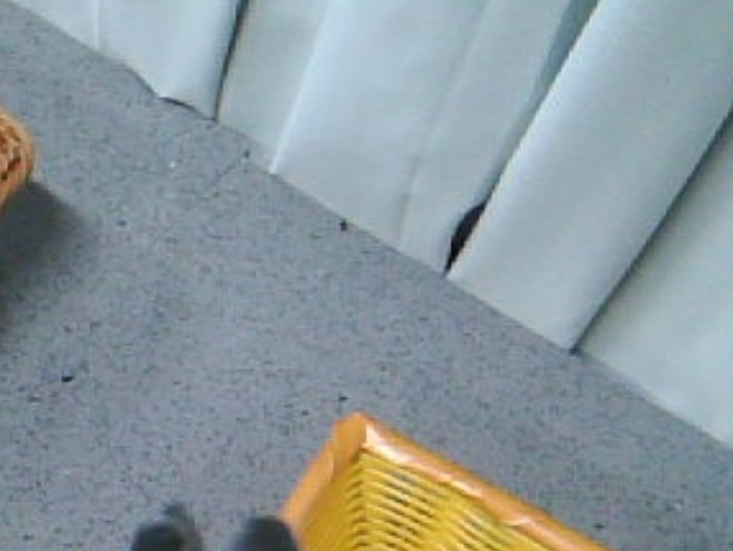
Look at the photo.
The real-world distance between the point at [419, 98] and the point at [518, 165] is approximately 2 inches.
The range from the camera to the point at [126, 293] is 25 inches.
Measured in 3D, the distance from the point at [413, 411] to the point at [126, 293] is 6 inches.
From the camera's viewpoint, the closer of the point at [180, 506] and the point at [319, 313] is the point at [180, 506].
Judging by eye, the point at [419, 98] is 24 inches from the camera.
From where the picture was taken, the point at [518, 165] is about 24 inches away.
Seen from the camera, the point at [413, 411] lies at a depth of 25 inches.
The straight-line distance between the point at [180, 506] and the point at [416, 6] is 10 inches.
